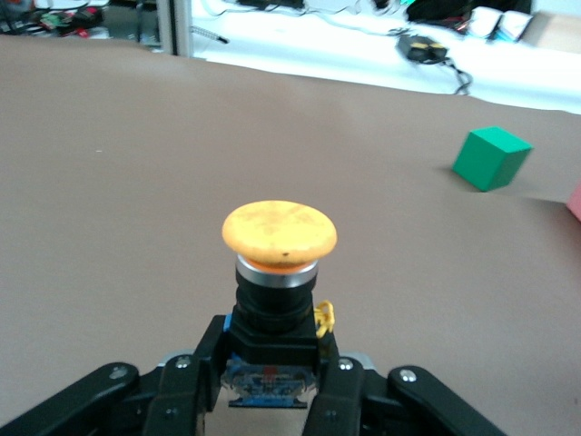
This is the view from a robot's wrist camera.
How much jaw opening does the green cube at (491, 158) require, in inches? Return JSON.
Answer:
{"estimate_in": 2.7}
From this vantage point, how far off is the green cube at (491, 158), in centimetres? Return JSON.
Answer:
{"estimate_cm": 36.2}
